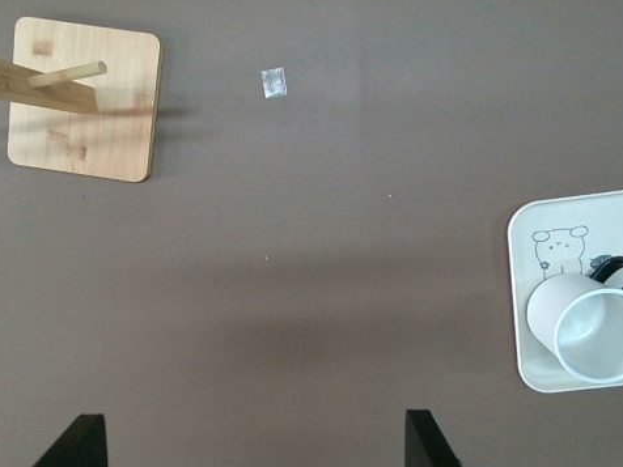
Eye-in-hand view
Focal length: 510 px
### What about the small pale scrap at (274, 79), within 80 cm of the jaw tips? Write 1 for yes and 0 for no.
1

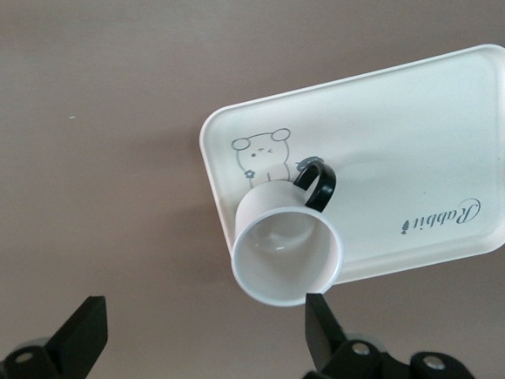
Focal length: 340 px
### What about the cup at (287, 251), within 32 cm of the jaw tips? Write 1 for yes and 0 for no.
1

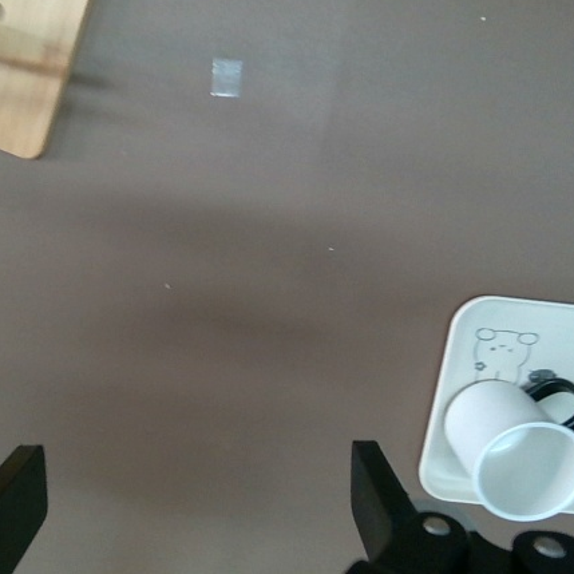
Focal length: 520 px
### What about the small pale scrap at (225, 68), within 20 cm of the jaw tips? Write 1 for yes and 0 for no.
0

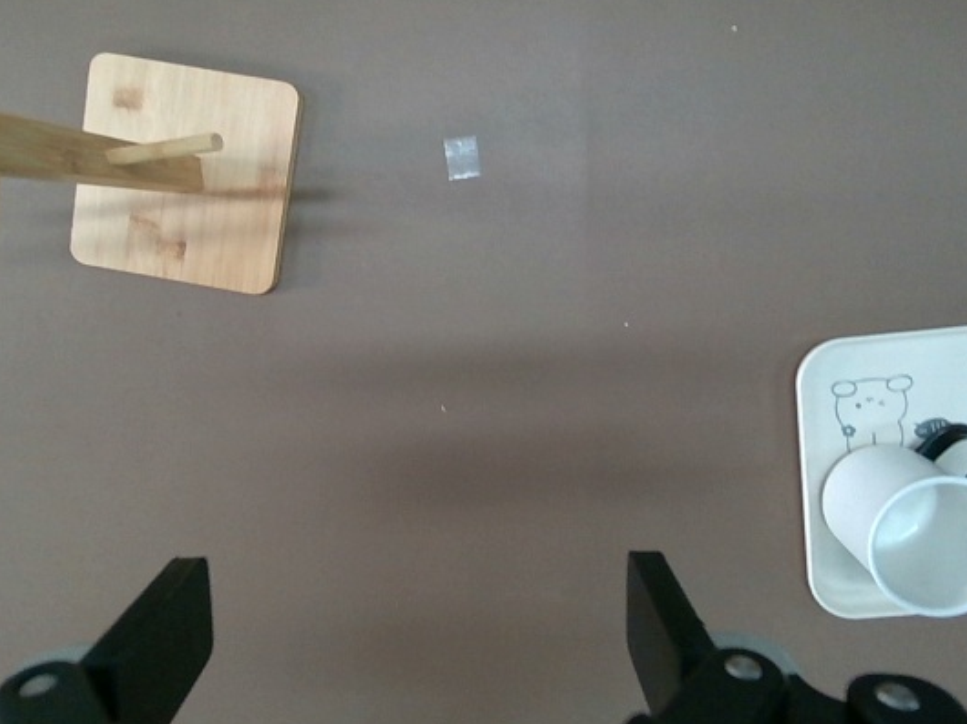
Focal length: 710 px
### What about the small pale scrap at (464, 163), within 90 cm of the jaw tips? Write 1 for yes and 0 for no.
1

